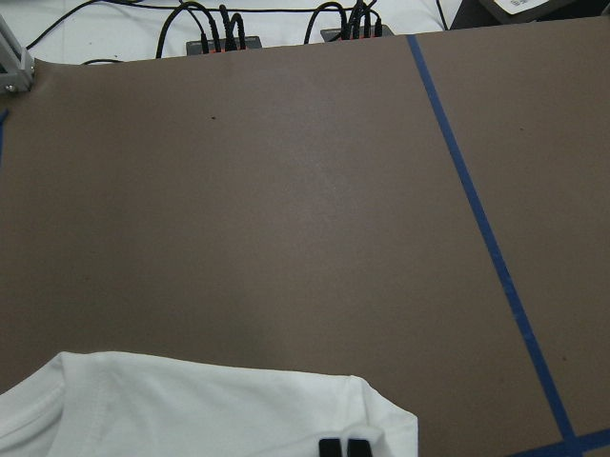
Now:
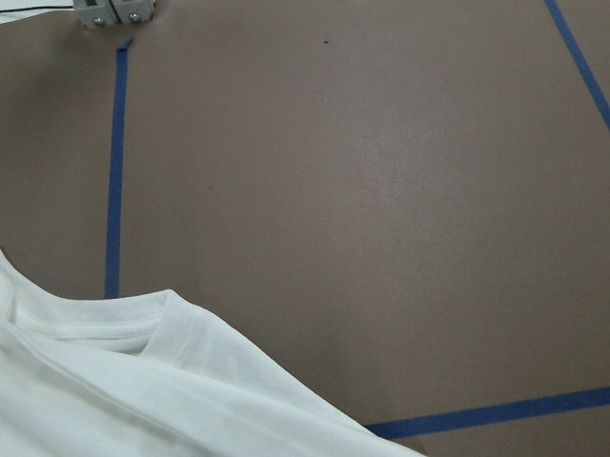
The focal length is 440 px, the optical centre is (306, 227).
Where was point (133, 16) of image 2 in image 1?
[9, 87]
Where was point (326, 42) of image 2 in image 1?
[213, 118]
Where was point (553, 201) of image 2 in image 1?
[420, 282]
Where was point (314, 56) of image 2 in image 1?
[200, 132]
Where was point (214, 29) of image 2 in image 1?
[99, 100]
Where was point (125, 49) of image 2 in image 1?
[1, 123]
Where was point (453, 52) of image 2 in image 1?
[335, 130]
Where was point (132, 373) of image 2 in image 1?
out of view
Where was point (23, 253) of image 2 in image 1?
out of view
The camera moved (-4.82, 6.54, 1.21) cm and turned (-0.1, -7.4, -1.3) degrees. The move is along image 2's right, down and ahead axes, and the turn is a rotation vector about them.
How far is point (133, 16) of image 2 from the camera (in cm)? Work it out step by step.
Same point in image 1: (9, 87)
Lens distortion: small
With the camera's turn undone = (9, 87) rotated by (0.1, 7.4, 1.3) degrees = (88, 91)
Parallax in y = 91 - 16 = 75 px
Pixels from centre = 91 - 227 = -136 px
Depth = (focal length * move down - pixels from centre * move ahead) / parallax = (440 * 6.54 - (-136) * 1.21) / 75 = (2877.6 - (-164.56)) / 75 = 3042.16 / 75 = 40.6 cm
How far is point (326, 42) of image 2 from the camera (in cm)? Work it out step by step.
Same point in image 1: (213, 118)
Lens distortion: small
With the camera's turn undone = (213, 118) rotated by (0.1, 7.4, 1.3) degrees = (274, 118)
Parallax in y = 118 - 42 = 76 px
Pixels from centre = 118 - 227 = -109 px
Depth = (focal length * move down - pixels from centre * move ahead) / parallax = (440 * 6.54 - (-109) * 1.21) / 76 = (2877.6 - (-131.89)) / 76 = 3009.49 / 76 = 39.6 cm
